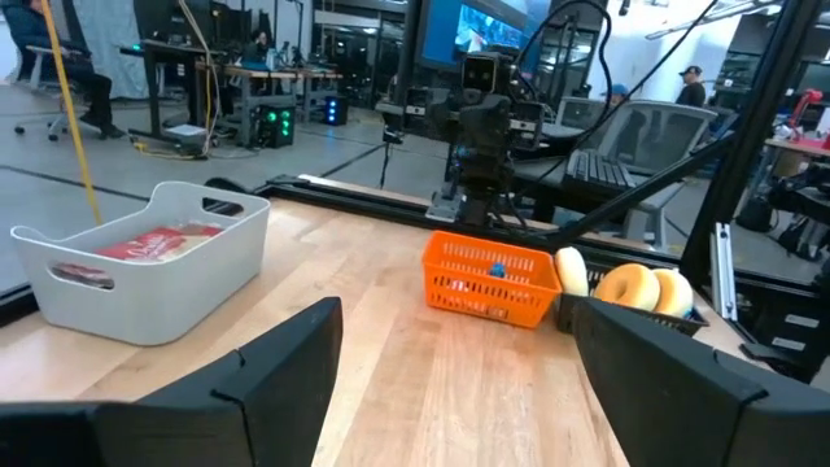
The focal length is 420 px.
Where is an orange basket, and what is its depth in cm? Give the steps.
Location: (511, 299)
Edge pixels: (423, 266), (558, 294)
Size in pixels = √((558 - 423)² + (294 - 266)²) = 138 px
Real size ≈ 14.5 cm
Depth = focal length × real size / size in pixels = 420 × 14.5 / 138 = 44.1 cm
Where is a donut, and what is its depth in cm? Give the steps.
Location: (629, 286)
Edge pixels: (603, 278), (658, 291)
Size in pixels = √((658 - 603)² + (291 - 278)²) = 57 px
Real size ≈ 6.4 cm
Depth = focal length × real size / size in pixels = 420 × 6.4 / 57 = 47.2 cm
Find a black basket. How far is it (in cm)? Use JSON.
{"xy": [563, 318], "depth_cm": 46.6}
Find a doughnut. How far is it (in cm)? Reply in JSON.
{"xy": [572, 271], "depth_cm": 46.2}
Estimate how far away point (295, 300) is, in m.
0.453
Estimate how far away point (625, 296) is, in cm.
46.7
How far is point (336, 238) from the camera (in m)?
0.623
